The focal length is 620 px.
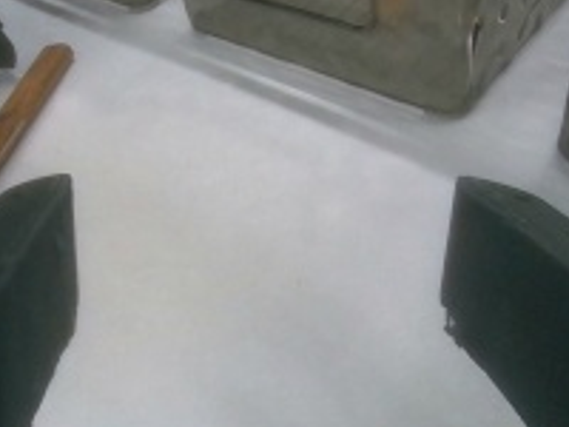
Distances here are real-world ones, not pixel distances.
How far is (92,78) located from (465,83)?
6.91 inches

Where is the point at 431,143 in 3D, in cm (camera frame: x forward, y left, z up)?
(23.7, -5.3, 2.6)

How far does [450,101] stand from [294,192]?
67 millimetres

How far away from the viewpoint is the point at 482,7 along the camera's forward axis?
0.691 ft

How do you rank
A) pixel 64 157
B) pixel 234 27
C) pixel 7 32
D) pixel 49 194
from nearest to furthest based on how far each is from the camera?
1. pixel 49 194
2. pixel 64 157
3. pixel 234 27
4. pixel 7 32

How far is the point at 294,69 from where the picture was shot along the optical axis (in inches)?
10.90

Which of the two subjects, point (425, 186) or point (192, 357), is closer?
point (192, 357)

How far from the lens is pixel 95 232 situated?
0.767 ft

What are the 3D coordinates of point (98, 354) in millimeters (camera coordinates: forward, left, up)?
(199, 61, -46)

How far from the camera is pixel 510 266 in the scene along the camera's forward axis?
8.8 cm

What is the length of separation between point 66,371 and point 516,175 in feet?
0.539

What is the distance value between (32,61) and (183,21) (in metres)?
0.085

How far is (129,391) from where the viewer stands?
19.0 centimetres

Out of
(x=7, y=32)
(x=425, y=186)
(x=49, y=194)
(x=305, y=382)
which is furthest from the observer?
(x=7, y=32)

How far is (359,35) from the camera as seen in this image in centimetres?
23.8

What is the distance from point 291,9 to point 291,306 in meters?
0.122

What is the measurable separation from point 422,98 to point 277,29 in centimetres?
7.0

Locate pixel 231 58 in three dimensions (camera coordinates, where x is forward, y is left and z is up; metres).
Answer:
(0.291, 0.026, 0.074)

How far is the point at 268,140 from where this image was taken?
0.251 meters

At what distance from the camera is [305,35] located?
257mm

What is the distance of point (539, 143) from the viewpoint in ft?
0.752

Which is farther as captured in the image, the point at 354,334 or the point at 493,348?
the point at 354,334

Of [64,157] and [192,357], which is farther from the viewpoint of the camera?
[64,157]
